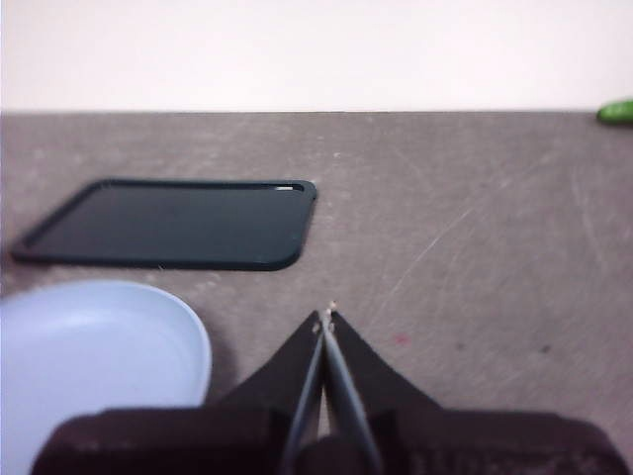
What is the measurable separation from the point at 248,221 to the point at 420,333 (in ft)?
0.681

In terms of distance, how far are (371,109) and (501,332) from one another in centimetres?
53.6

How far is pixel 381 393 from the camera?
84 mm

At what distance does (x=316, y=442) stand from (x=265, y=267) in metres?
0.304

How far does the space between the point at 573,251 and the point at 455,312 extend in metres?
0.135

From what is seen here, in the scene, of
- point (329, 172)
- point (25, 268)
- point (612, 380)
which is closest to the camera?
point (612, 380)

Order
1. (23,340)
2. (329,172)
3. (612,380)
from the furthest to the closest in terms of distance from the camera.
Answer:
(329,172) → (23,340) → (612,380)

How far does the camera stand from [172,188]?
0.505m

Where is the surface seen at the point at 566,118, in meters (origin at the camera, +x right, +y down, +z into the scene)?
(0.362, -0.177, 0.672)

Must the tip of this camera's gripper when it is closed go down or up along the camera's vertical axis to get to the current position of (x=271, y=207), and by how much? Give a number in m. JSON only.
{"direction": "up", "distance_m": 0.056}

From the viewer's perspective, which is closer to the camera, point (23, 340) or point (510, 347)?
point (510, 347)

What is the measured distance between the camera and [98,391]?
277mm

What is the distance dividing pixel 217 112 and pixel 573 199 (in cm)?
57.8

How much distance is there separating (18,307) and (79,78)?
0.607 meters

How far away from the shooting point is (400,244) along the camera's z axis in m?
0.400

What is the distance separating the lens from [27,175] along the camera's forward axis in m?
0.572

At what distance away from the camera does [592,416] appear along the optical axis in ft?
0.806

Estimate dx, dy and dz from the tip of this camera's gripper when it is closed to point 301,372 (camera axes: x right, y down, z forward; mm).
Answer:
(-5, 2, -42)

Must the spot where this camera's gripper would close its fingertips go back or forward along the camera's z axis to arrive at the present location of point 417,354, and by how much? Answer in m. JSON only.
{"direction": "forward", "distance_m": 0.156}

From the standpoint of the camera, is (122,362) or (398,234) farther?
(398,234)

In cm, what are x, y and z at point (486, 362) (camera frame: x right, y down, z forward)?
(10.1, 8.0, 28.1)

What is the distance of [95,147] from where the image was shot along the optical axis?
2.131 ft

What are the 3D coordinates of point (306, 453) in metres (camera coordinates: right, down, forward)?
(-0.003, 0.034, 0.071)

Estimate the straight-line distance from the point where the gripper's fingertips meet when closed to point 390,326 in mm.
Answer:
188

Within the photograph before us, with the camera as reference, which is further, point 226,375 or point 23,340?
point 23,340

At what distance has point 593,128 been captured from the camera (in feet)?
2.072

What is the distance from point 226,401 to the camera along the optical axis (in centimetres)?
8.2
